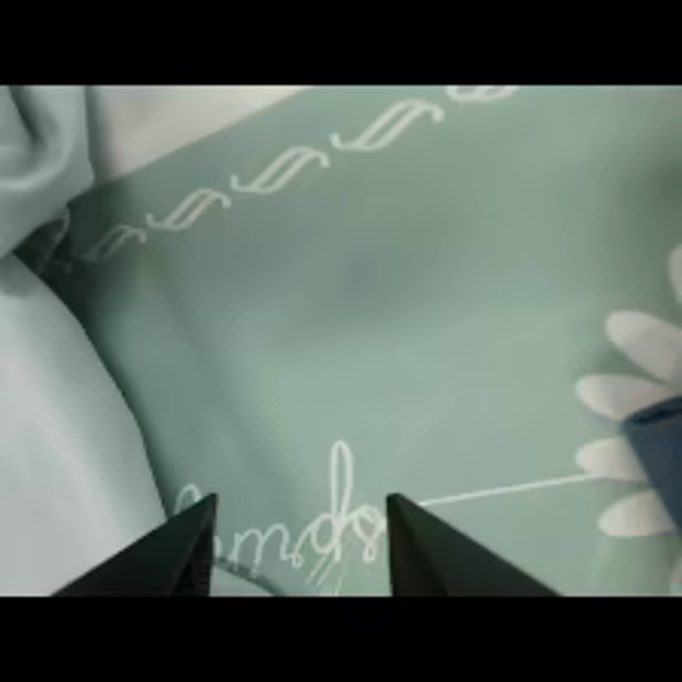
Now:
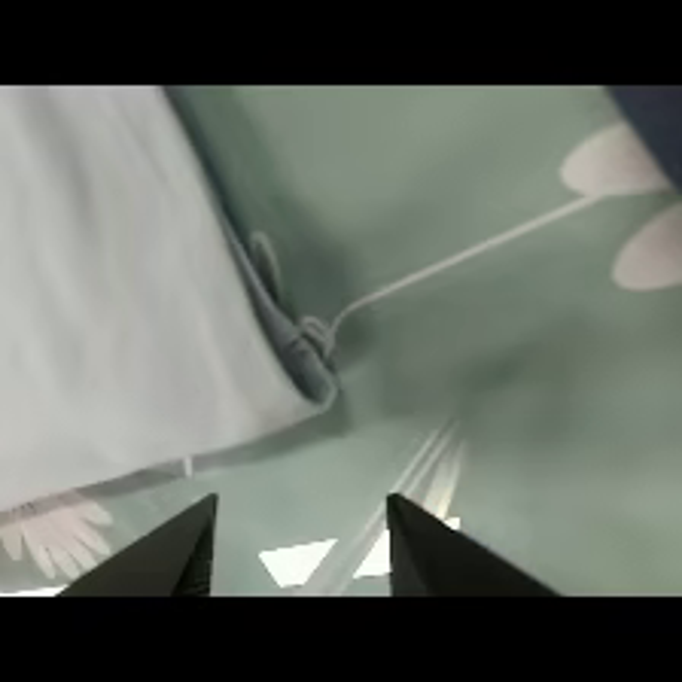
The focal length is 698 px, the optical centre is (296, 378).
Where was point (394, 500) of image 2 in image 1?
on the gripper
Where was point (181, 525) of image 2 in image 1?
on the gripper
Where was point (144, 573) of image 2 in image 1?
on the gripper
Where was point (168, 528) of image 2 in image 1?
on the gripper
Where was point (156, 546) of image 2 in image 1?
on the gripper
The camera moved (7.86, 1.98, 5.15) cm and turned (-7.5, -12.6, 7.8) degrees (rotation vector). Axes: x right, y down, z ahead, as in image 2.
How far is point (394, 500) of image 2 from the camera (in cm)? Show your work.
Same point in image 1: it moves with the camera, so can't triangulate
Depth ≈ 18.9 cm
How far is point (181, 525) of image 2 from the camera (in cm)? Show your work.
Same point in image 1: it moves with the camera, so can't triangulate
Depth ≈ 16.8 cm
